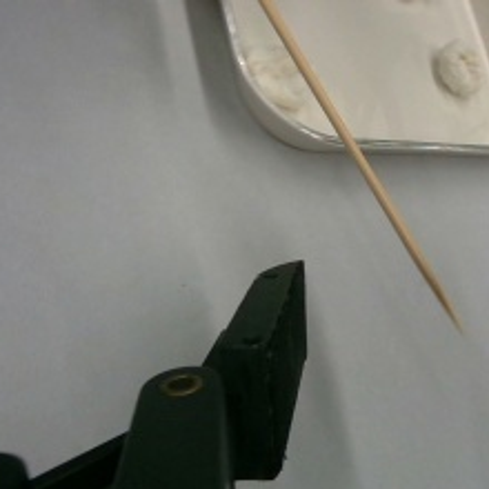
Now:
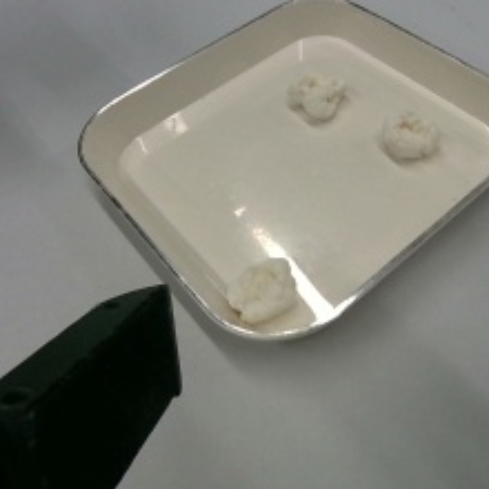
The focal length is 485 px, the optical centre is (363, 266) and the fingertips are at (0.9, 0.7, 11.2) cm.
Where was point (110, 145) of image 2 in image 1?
out of view
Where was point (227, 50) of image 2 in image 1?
out of view
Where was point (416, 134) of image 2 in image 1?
[468, 72]
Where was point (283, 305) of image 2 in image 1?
[295, 102]
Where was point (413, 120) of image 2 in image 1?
[472, 60]
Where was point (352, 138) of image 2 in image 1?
[414, 31]
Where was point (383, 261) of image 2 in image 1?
[384, 139]
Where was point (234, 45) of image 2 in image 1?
out of view
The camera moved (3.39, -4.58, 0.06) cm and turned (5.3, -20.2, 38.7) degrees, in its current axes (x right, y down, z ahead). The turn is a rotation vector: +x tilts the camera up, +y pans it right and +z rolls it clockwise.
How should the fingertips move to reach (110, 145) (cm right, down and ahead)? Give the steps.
Same point in image 1: out of view, so can't triangulate
Estimated depth ≈ 21.3 cm
Right of the camera = (x − centre x) × depth ÷ focal length = (110 − 363) × 21.3 ÷ 485 = -11.1 cm
Down from the camera = (y − centre y) × depth ÷ focal length = (145 − 266) × 21.3 ÷ 485 = -5.3 cm
Offset = (right, down, depth) − fingertips = (-11.1, -5.3, 21.3) − (0.9, 0.7, 11.2) = (-12.0, -6.0, 10.1) cm
Is that point where the fingertips would close? no
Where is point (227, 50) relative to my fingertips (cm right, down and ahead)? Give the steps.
Same point in image 1: out of view, so can't triangulate
Estimated depth ≈ 23.5 cm
Right of the camera = (x − centre x) × depth ÷ focal length = (227 − 363) × 23.5 ÷ 485 = -6.6 cm
Down from the camera = (y − centre y) × depth ÷ focal length = (50 − 266) × 23.5 ÷ 485 = -10.5 cm
Offset = (right, down, depth) − fingertips = (-6.6, -10.5, 23.5) − (0.9, 0.7, 11.2) = (-7.5, -11.2, 12.3) cm
Is that point where the fingertips would close? no
